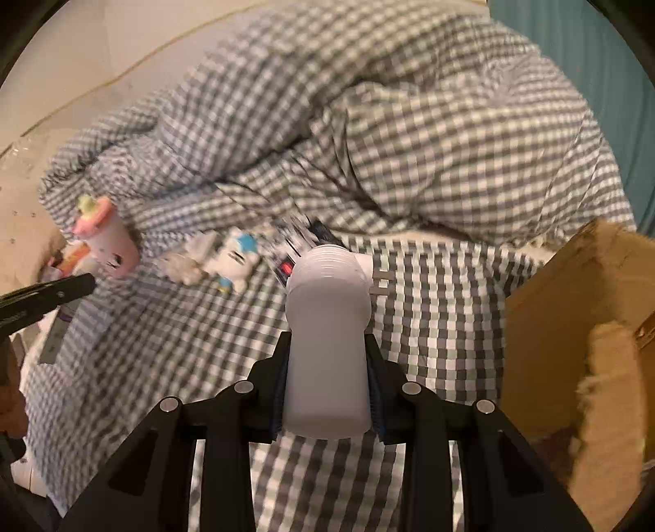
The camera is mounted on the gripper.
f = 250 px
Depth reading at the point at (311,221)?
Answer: About 30.8cm.
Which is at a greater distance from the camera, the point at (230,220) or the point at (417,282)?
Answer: The point at (230,220).
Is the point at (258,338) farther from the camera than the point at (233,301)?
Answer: No.
